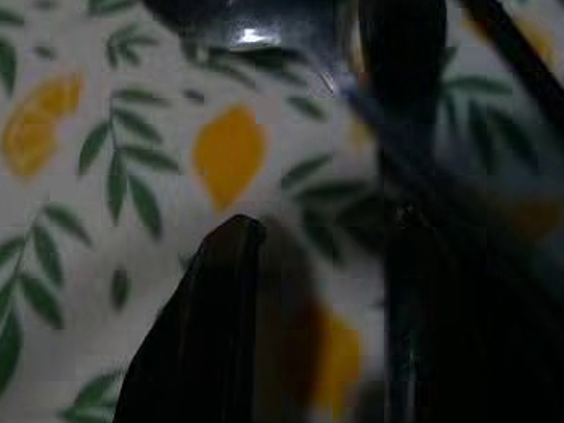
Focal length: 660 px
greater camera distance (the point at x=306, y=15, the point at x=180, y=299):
the point at x=306, y=15
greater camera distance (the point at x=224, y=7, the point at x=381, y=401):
the point at x=224, y=7
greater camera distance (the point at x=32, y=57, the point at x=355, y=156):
the point at x=32, y=57
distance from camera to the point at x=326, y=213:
0.120 metres
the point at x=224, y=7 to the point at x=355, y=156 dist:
0.044 metres
